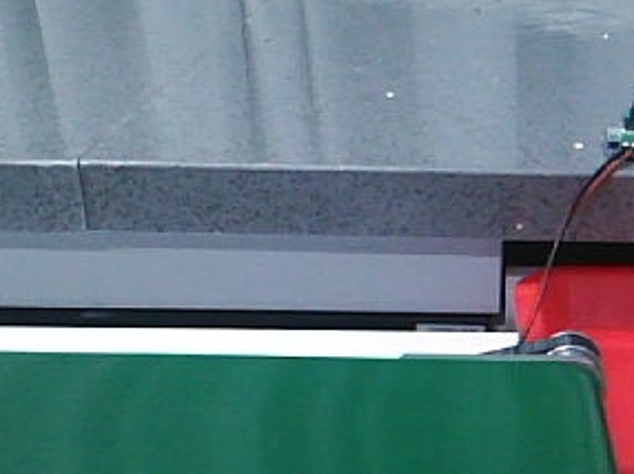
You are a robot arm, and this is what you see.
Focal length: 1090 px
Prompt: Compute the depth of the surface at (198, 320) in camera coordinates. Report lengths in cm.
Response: 62.6 cm

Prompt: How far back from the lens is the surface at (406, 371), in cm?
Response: 40.8 cm

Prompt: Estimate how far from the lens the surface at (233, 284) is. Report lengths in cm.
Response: 61.4 cm

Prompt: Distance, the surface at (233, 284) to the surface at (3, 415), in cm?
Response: 23.1 cm

